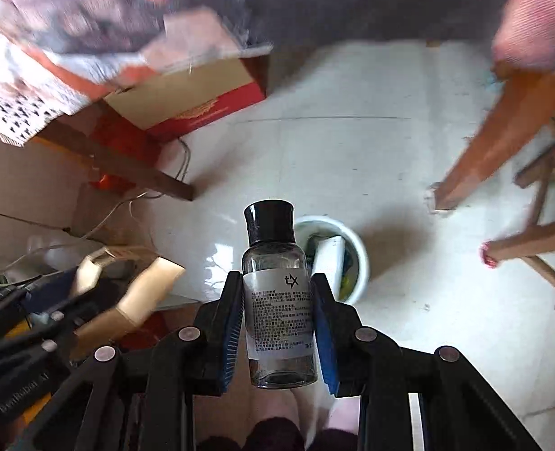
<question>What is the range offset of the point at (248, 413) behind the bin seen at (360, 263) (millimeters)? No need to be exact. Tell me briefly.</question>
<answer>About 164 mm.</answer>
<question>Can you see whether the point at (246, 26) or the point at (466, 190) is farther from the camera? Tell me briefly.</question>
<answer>I think the point at (466, 190).</answer>
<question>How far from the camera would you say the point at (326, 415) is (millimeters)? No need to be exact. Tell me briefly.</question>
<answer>Looks like 557 mm.</answer>
